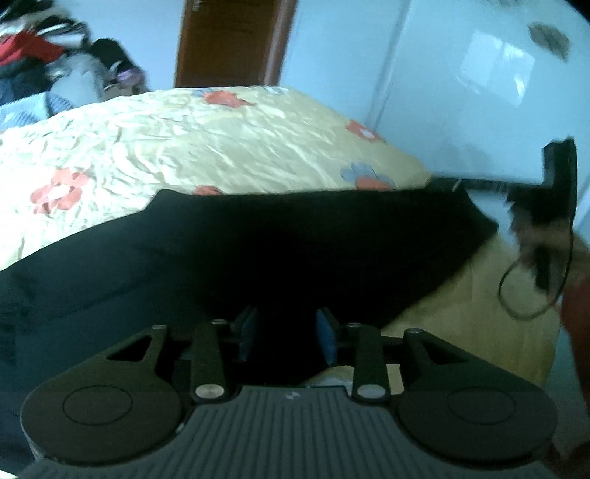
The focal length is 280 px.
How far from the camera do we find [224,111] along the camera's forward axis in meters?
0.488

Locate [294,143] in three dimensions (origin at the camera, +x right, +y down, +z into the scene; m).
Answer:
(0.003, -0.176, 0.444)

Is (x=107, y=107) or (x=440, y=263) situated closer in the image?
(x=440, y=263)

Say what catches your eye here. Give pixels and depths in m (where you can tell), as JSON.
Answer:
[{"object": "pale wardrobe wall", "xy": [461, 73], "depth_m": 0.592}, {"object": "black pants", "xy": [281, 251]}, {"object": "yellow flowered bed", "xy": [184, 139], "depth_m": 0.384}, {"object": "brown door", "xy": [232, 41], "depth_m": 1.902}]

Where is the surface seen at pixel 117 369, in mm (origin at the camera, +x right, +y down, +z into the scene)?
(-50, 35, 60)

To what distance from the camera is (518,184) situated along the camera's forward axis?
205 millimetres

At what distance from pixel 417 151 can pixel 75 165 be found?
93.5cm

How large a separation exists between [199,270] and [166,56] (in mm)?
2437

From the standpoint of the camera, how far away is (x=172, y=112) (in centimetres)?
45.3

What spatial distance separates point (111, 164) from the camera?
0.304m

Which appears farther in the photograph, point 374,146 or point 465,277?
point 374,146

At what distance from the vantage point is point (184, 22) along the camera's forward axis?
5.111 feet

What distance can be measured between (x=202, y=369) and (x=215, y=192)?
0.867 feet

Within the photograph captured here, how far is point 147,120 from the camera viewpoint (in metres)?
0.416

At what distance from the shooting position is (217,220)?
23.8 centimetres

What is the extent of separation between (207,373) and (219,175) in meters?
0.301

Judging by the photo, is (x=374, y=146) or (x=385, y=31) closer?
(x=374, y=146)

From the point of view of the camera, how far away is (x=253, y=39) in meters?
1.982
